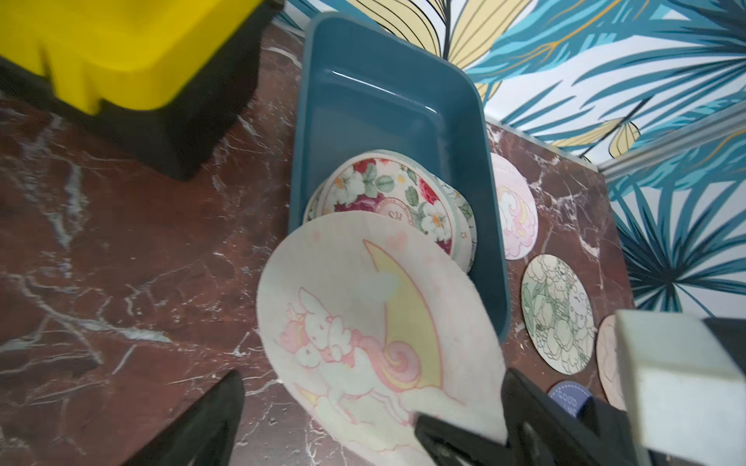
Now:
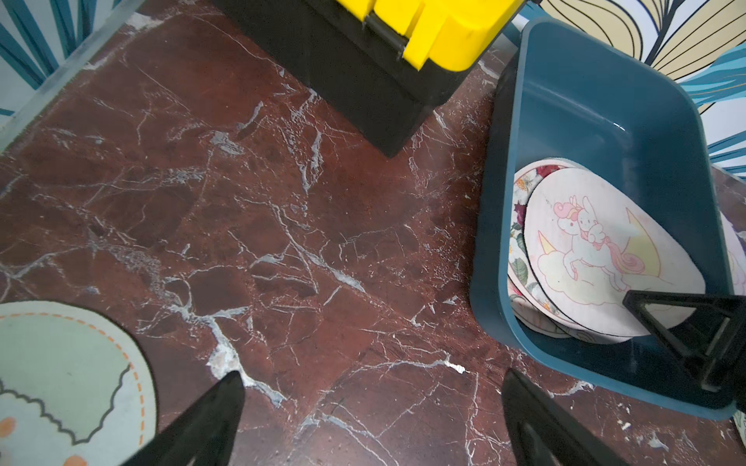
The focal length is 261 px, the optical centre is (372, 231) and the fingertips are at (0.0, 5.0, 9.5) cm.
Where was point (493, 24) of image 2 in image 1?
[153, 63]
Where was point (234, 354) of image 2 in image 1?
out of view
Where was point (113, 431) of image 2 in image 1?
out of view
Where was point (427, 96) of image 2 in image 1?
[144, 133]
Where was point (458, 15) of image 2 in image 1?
[96, 58]
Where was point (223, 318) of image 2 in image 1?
out of view
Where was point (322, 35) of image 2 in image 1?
out of view
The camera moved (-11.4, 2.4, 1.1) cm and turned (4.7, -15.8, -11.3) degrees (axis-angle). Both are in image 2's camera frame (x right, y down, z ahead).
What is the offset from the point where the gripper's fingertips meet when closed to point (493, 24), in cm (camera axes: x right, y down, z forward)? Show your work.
Match in image 1: (153, 63)
Lens distortion: small
With the camera's turn undone = (153, 63) rotated by (-4.7, 15.8, 11.3) degrees = (287, 87)
Parallax in x = 287 - 493 = -206 px
Pixels from centre = 287 - 372 = -85 px
Depth = (focal length * move right - pixels from centre * move ahead) / parallax = (261 * (-11.4) - (-85) * 1.1) / (-206) = (-2975.4 - (-93.5)) / (-206) = -2881.9 / (-206) = 14.0 cm
Right of the camera: about 6.5 cm
Down from the camera: about -10.4 cm
From the fingertips = (right, down, depth) - fingertips = (6.5, -10.4, 14.0) - (0.0, 5.0, 9.5) = (6.5, -15.4, 4.5) cm
If I closed now, would that point be between the fingertips? no
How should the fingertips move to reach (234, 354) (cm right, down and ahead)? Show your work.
Match in image 1: out of view, so can't triangulate
Depth by eye: about 20.7 cm
Right of the camera: about -11.0 cm
Down from the camera: about 9.1 cm
From the fingertips = (right, down, depth) - fingertips = (-11.0, 9.1, 20.7) - (0.0, 5.0, 9.5) = (-11.0, 4.1, 11.2) cm
If I closed now, would that point be between the fingertips? no
